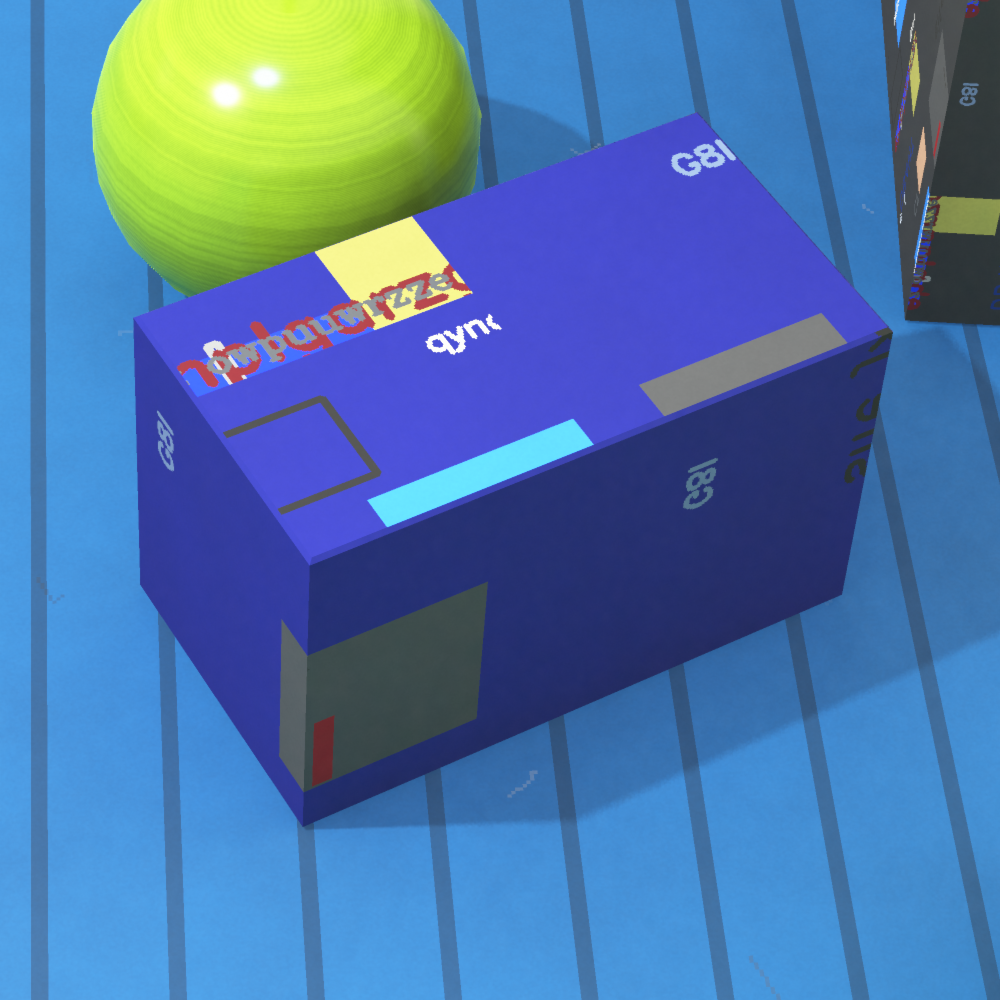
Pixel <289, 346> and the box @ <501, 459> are 1.7 inches apart.
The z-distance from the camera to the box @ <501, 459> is 24.1 inches.
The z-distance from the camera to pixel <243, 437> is 24.1 inches.
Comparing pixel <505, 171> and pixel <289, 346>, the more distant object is pixel <505, 171>.
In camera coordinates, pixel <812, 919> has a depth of 25.3 inches.
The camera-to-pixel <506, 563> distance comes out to 24.6 inches.
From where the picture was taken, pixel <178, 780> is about 25.8 inches away.
